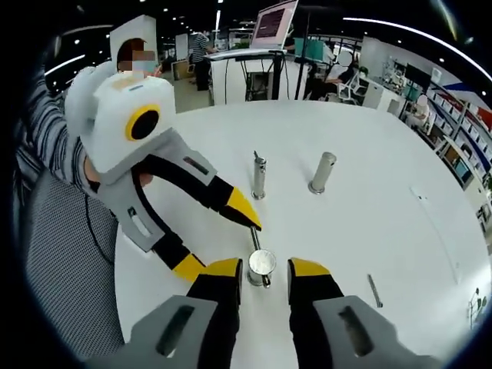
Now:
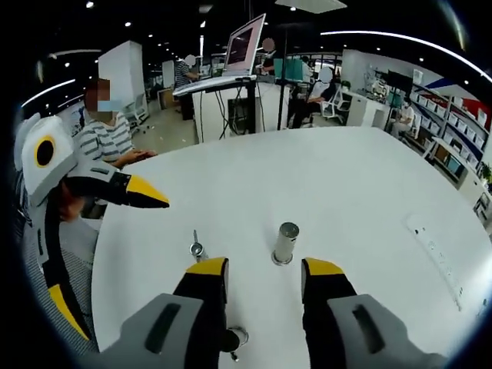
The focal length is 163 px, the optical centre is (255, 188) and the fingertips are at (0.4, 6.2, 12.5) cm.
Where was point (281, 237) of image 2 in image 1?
[322, 162]
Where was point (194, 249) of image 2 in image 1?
[258, 160]
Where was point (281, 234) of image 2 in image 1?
[323, 158]
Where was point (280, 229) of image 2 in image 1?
[322, 156]
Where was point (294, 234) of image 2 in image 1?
[333, 159]
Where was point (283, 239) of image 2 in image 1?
[323, 164]
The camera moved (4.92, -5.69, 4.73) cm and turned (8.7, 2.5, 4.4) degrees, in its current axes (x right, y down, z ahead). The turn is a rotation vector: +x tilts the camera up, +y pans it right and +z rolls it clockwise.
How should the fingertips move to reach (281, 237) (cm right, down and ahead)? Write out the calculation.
In image 1: (322, 162)
Lens distortion: too large to triangulate
Depth: about 15.2 cm
Right of the camera: about 2.6 cm
Down from the camera: about 4.8 cm
From the fingertips = (right, down, depth) - fingertips = (2.6, 4.8, 15.2) - (0.4, 6.2, 12.5) = (2.2, -1.4, 2.7) cm
Would closing now pinch that exact spot? no
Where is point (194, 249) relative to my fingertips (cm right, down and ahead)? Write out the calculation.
In image 1: (258, 160)
Lens distortion: too large to triangulate
Depth: about 13.3 cm
Right of the camera: about -5.6 cm
Down from the camera: about 5.6 cm
From the fingertips = (right, down, depth) - fingertips = (-5.6, 5.6, 13.3) - (0.4, 6.2, 12.5) = (-6.0, -0.6, 0.8) cm
Would closing now pinch that exact spot? no
